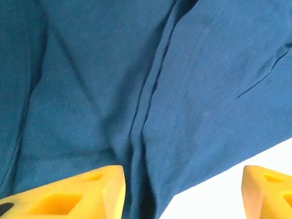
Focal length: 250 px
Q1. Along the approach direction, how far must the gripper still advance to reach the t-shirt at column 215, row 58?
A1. roughly 11.3 centimeters

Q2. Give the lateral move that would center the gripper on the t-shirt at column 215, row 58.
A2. right 2.5 centimeters

